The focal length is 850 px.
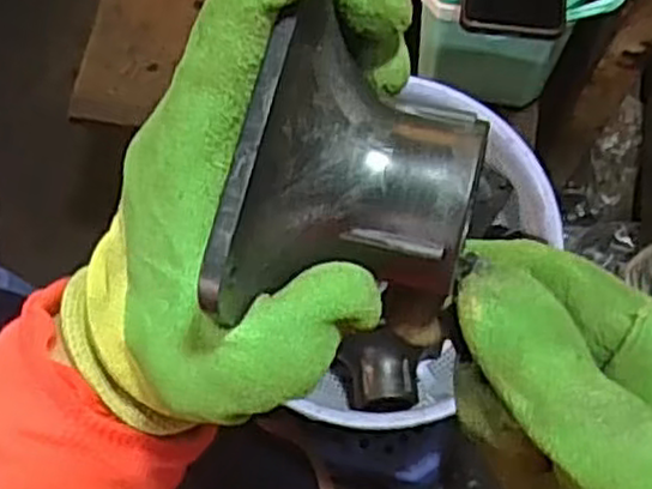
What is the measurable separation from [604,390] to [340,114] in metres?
0.091

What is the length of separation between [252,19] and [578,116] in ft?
2.207

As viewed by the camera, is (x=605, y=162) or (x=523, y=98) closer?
(x=523, y=98)

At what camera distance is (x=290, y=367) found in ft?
0.637

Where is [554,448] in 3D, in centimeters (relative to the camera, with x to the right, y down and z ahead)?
(5.5, 5.0, 20.5)

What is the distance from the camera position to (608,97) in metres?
0.758

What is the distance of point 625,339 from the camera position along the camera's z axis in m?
0.216

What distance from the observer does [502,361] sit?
8.47 inches

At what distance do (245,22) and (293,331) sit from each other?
0.069m

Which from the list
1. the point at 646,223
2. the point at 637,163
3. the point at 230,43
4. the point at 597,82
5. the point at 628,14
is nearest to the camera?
the point at 230,43

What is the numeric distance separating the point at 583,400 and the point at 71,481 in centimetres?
14.8

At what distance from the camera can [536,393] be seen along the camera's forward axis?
20.9cm

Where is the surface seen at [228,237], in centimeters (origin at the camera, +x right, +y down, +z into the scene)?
(-2.0, -0.1, 17.5)

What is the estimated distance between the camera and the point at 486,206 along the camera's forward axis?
664 millimetres

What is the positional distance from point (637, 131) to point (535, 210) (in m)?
0.699

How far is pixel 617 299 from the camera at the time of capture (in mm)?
221

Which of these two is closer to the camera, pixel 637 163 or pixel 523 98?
pixel 523 98

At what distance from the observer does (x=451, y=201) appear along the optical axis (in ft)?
0.646

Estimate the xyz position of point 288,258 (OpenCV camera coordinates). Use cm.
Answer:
(-0.9, 0.3, 20.2)

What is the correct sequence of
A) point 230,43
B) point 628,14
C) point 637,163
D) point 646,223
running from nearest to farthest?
point 230,43 → point 628,14 → point 646,223 → point 637,163

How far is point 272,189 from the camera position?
18.8cm
